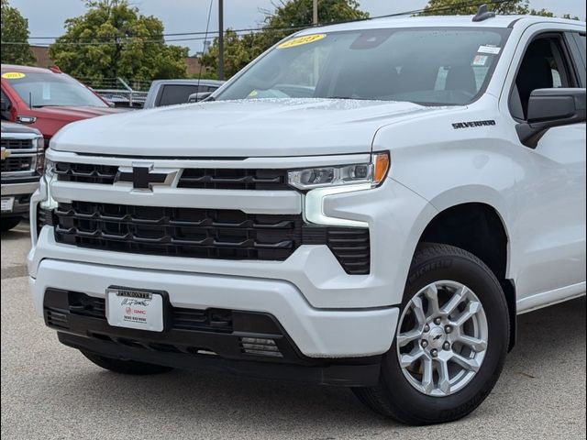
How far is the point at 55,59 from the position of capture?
5.63 meters

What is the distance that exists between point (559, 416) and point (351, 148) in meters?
1.55

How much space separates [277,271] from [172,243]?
1.55ft

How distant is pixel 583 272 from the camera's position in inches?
191

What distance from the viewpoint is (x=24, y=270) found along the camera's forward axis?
24.3 feet

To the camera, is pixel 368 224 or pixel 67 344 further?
pixel 67 344

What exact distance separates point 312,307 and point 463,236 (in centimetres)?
108

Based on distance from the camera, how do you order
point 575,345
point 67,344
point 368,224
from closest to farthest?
point 368,224 → point 67,344 → point 575,345

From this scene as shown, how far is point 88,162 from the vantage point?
3891mm

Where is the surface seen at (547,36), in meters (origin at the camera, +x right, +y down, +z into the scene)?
(1.37, -0.99, 4.91)

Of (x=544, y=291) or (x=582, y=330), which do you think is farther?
(x=582, y=330)

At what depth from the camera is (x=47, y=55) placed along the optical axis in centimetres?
555

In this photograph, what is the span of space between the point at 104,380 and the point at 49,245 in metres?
0.93

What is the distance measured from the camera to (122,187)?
3.76 meters

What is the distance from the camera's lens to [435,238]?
13.5ft

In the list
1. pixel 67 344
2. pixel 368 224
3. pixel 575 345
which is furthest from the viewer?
pixel 575 345

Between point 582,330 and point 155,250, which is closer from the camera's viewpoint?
point 155,250

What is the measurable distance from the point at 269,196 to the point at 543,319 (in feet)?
10.00

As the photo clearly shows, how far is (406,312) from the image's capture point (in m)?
3.81

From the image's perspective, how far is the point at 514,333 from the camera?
4.30m

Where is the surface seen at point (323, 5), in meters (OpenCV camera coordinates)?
(0.19, -1.36, 5.79)

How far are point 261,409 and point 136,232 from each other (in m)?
1.04

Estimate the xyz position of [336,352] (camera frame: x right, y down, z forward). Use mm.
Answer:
(165, 514, 3531)
